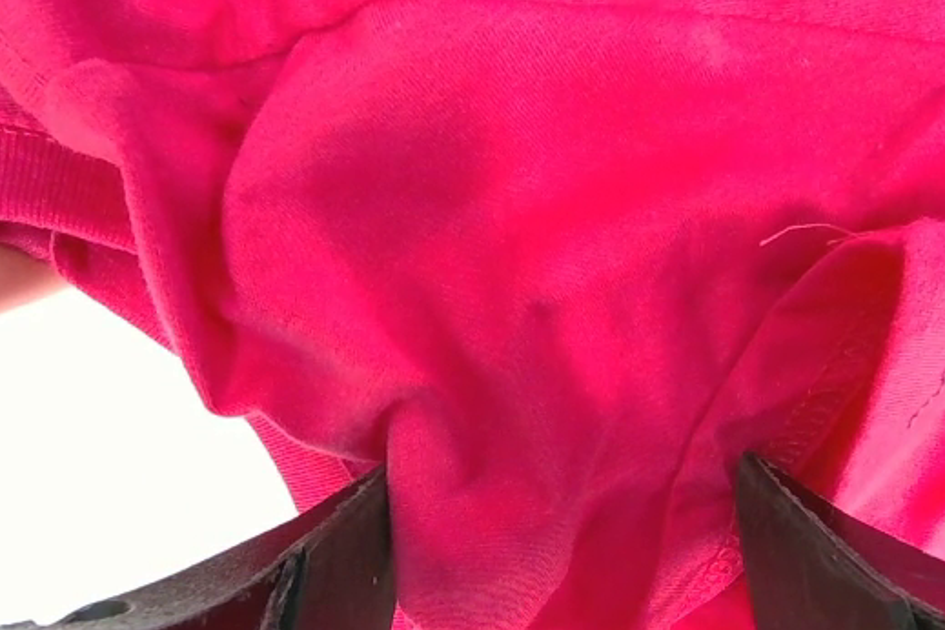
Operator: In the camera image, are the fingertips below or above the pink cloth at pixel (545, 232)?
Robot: below
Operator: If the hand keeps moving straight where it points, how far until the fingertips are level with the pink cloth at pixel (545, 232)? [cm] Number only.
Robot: 2.0
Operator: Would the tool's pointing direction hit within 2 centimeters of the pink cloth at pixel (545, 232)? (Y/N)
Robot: N
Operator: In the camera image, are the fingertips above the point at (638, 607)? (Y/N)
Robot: Y
